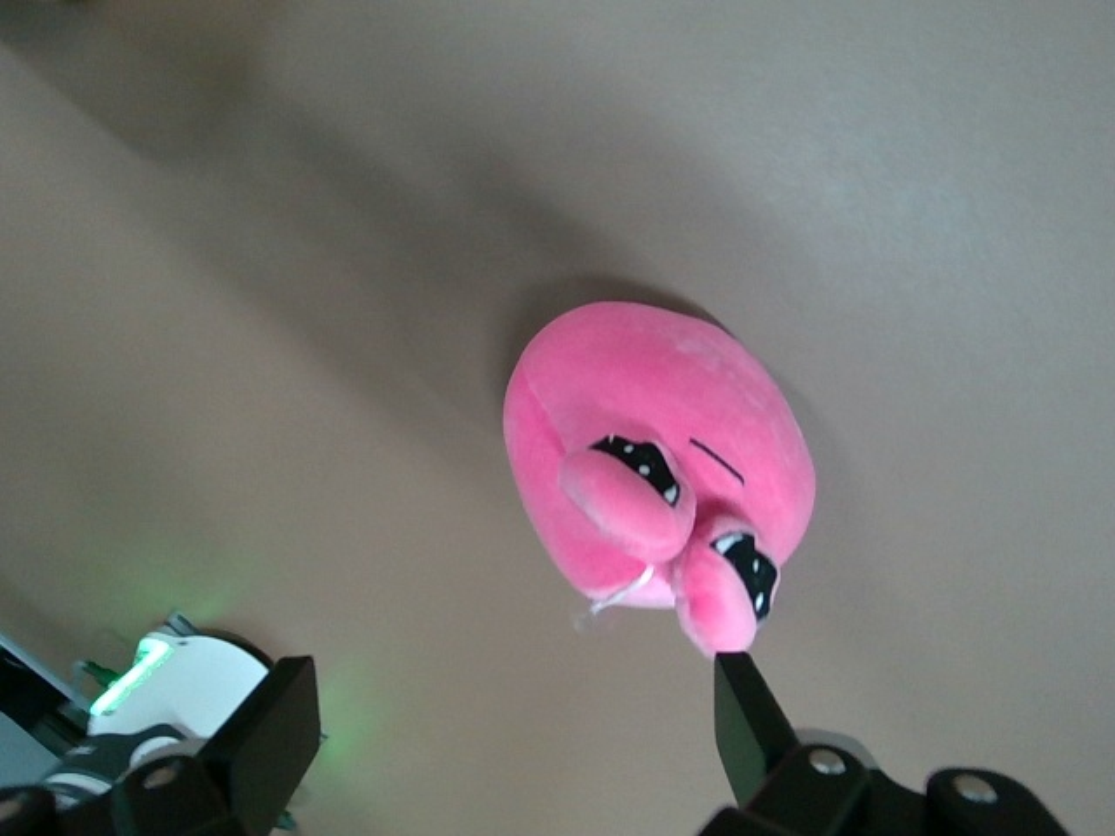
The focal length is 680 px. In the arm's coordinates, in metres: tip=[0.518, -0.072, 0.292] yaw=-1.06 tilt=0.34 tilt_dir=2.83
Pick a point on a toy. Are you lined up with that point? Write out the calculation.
Toy: pixel (659, 457)
Where the gripper would land: (604, 475)
Error right in the image ≈ 0.019 m
Error up in the image ≈ -0.004 m
Image right, in the arm's axes = (cos(yaw), sin(yaw)) = (cos(-1.06), sin(-1.06)) = (0.489, -0.872)
Image up, in the arm's axes = (-sin(yaw), cos(yaw)) = (0.872, 0.489)
Move = error right × image right + error up × image up = 0.019 × (0.489, -0.872) + (-0.004) × (0.872, 0.489) = (0.006, -0.019) m
Goal = tip + move = (0.518, -0.072) + (0.006, -0.019) = (0.524, -0.091) m
Length of the move = √(0.006² + (-0.019)²) = 0.01992 m
Lined up (within 0.02 m)? 0.01992 < 0.02, so yes
